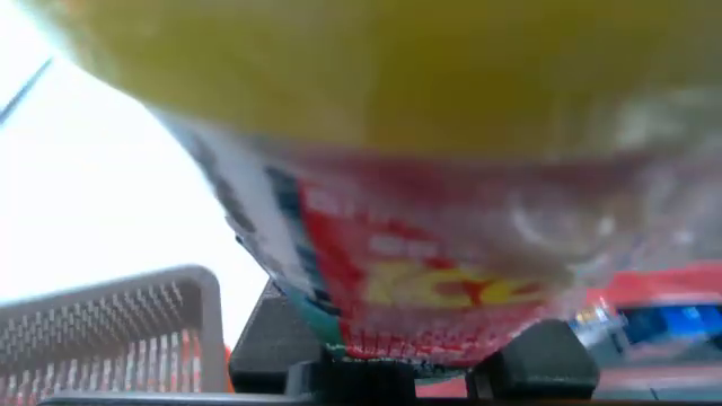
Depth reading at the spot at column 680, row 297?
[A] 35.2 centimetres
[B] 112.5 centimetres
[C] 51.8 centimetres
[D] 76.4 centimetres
A
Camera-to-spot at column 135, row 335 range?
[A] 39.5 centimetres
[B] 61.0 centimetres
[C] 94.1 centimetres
A
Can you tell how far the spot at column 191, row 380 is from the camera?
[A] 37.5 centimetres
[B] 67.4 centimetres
A
